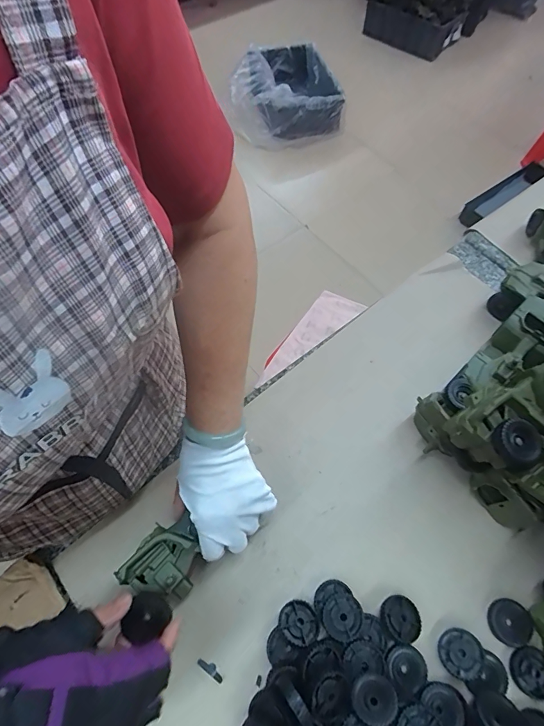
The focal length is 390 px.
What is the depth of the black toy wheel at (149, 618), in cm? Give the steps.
Edge pixels: (143, 590), (143, 645)
True size ≈ 5.0 cm
Size in the image = 645 − 590 = 55 px
Depth = focal length × true size ÷ size in the image = 390 × 5.0 ÷ 55 = 35.5 cm
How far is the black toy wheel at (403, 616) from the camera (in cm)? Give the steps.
Edge pixels: (400, 595), (400, 644)
True size ≈ 5.3 cm
Size in the image = 644 − 595 = 49 px
Depth = focal length × true size ÷ size in the image = 390 × 5.3 ÷ 49 = 42.2 cm
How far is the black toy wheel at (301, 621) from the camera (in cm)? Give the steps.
Edge pixels: (299, 599), (299, 648)
True size ≈ 5.2 cm
Size in the image = 648 − 599 = 49 px
Depth = focal length × true size ÷ size in the image = 390 × 5.2 ÷ 49 = 41.4 cm
